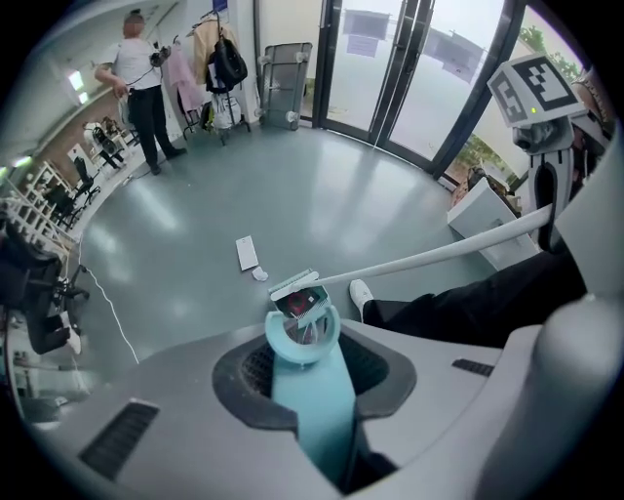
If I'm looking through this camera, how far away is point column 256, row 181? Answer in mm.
It's 1132mm away.
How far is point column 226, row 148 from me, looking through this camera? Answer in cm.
I'd say 141.5cm.
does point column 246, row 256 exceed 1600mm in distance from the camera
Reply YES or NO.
NO
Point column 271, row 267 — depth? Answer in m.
The camera is 0.799m from point column 271, row 267.
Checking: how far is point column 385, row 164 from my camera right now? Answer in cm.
It's roughly 144.8cm from the lens.
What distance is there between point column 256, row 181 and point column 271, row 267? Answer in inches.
30.9in or so.
